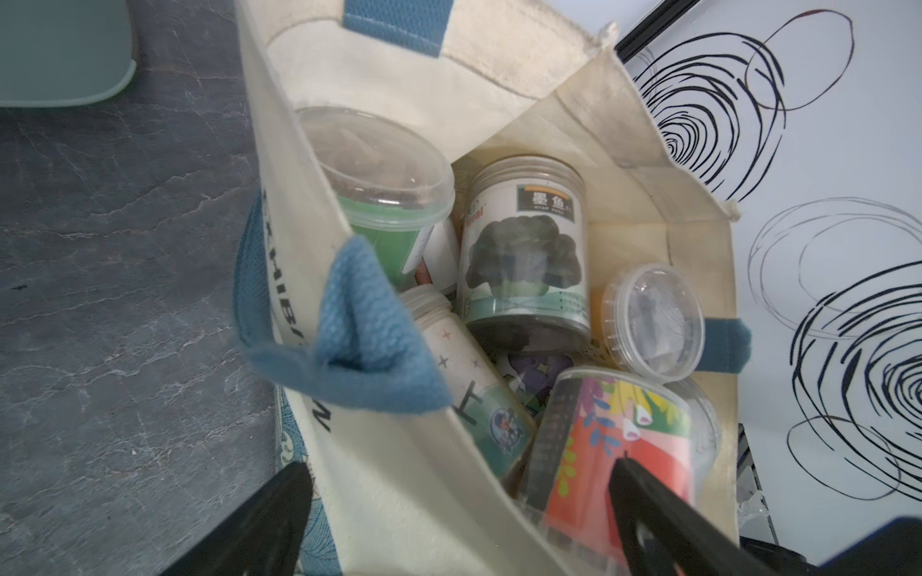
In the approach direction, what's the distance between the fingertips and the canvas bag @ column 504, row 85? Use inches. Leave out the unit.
4.0

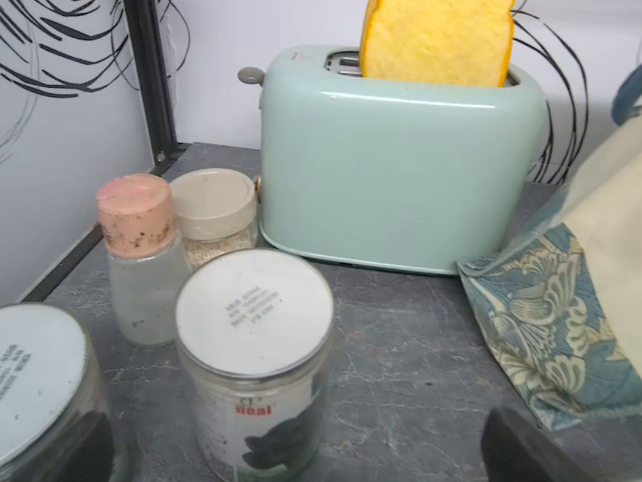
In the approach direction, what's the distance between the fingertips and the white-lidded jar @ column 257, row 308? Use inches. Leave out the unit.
4.0

